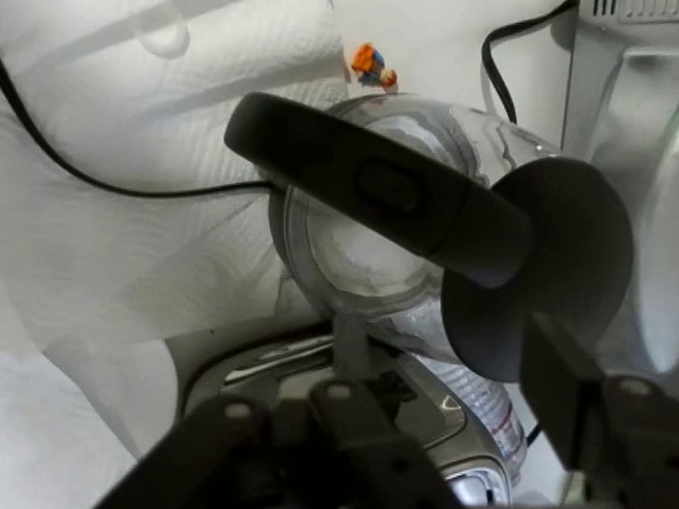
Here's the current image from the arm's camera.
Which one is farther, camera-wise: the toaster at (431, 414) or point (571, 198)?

the toaster at (431, 414)

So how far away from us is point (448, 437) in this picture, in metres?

0.390 m

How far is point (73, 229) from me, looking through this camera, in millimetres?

404 mm

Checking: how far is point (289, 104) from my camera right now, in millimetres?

300 mm

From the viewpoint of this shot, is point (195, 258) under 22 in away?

yes

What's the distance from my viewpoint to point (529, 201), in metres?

0.309 m

